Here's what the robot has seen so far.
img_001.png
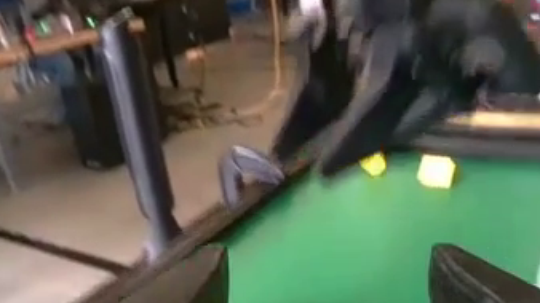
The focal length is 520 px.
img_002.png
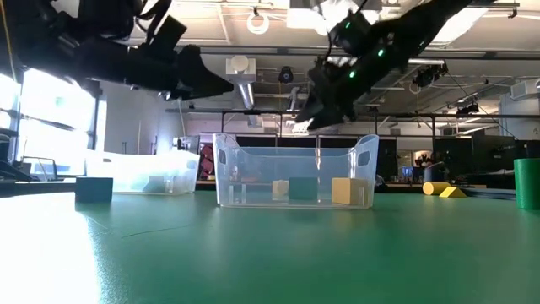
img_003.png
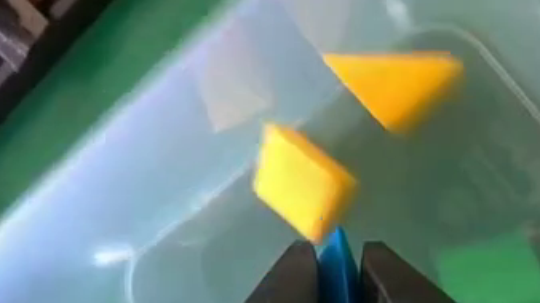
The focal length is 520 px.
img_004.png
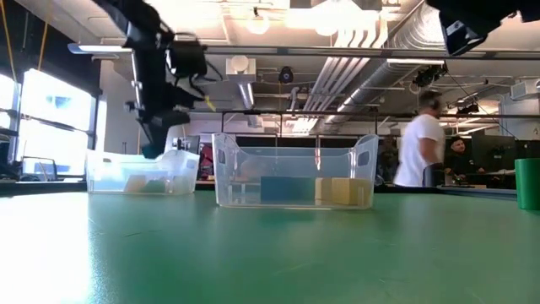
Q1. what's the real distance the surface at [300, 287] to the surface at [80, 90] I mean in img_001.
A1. Approx. 3167 millimetres.

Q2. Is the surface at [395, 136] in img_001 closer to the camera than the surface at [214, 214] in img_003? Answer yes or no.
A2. No.

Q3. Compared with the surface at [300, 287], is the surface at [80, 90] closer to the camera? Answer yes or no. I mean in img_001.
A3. No.

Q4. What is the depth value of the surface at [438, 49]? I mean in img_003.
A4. Approx. 178 millimetres.

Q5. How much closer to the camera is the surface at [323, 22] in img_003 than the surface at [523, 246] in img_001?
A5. 225 millimetres.

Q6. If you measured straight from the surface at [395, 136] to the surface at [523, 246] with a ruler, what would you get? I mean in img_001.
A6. Approx. 239 millimetres.

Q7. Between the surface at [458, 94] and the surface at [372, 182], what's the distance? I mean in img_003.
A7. Approx. 42 millimetres.

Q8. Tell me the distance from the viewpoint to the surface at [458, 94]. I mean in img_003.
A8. Approx. 175 millimetres.

